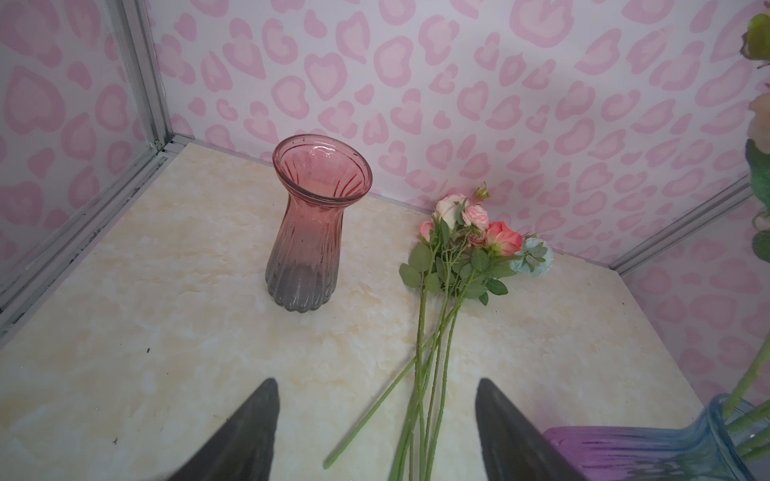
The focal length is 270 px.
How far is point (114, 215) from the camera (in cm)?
40.3
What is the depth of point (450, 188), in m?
0.631
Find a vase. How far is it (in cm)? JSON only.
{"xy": [333, 186], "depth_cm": 30.9}
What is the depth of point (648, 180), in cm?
59.6
